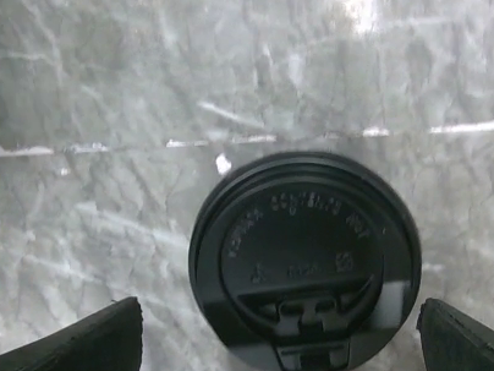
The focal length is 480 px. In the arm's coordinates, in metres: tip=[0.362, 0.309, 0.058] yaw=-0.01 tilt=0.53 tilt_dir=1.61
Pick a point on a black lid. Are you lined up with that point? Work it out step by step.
Black lid: at (305, 249)
Going straight down, the gripper lands at: (284, 272)
Offset right in the picture ≈ 0.008 m
Offset up in the picture ≈ 0.009 m
Picture right, in the arm's axes = (cos(yaw), sin(yaw)) = (cos(-0.01), sin(-0.01)) = (1.000, -0.010)
Picture up, in the arm's axes = (-sin(yaw), cos(yaw)) = (0.010, 1.000)
Move = offset right · picture right + offset up · picture up = 0.008 · (1.000, -0.010) + 0.009 · (0.010, 1.000) = (0.008, 0.009) m
New position = tip + move = (0.362, 0.309) + (0.008, 0.009) = (0.370, 0.318) m
Distance to move = √(0.008² + 0.009²) = 0.012 m
Lined up (within 0.02 m)? 0.012 < 0.02, so yes
